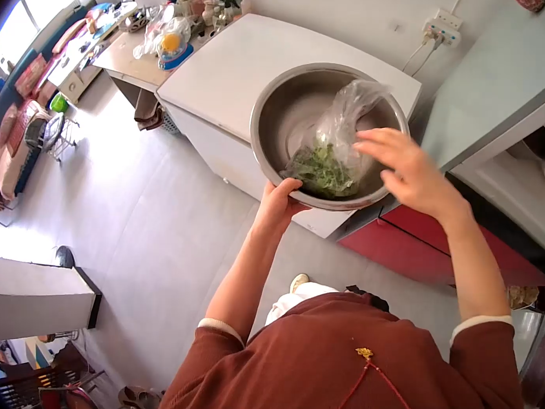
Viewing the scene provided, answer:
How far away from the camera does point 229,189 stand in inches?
58.50

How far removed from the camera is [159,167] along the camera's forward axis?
5.169 ft

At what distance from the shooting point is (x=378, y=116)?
1.737ft

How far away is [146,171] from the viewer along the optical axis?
5.212ft

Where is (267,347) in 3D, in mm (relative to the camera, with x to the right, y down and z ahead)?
(-13, 159, 237)

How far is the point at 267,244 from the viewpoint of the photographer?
15.93 inches

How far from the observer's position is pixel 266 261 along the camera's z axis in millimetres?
408

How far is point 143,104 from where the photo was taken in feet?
4.047

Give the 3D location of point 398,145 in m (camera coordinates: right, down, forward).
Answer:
(0.158, -0.078, 0.271)

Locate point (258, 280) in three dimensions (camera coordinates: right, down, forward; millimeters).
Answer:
(-28, 128, 402)

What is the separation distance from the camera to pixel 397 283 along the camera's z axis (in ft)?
4.738

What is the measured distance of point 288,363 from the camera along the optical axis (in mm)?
193
